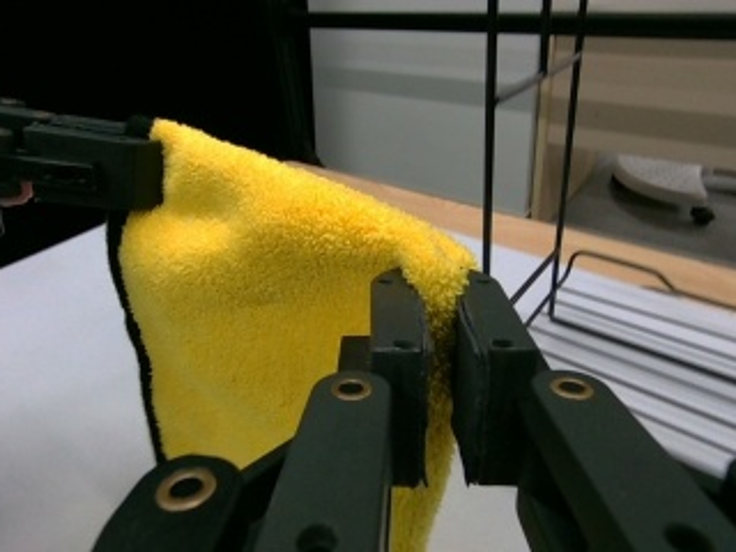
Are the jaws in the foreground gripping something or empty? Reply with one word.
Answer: Gripping
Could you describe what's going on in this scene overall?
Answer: Two black robotic grippers are holding up a fluffy yellow cloth with dark edging over a white surface. A black wire rack stands to the right, and part of a room with a pale wheeled base on the floor is visible behind it.
Range to the towel at [265, 300]? Use m. Reply in plain English.
Answer: In this image, the depth of the towel at [265, 300] is roughly 0.145 meters.
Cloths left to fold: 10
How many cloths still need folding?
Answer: 10 cloths
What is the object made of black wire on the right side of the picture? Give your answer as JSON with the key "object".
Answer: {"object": "wire rack"}
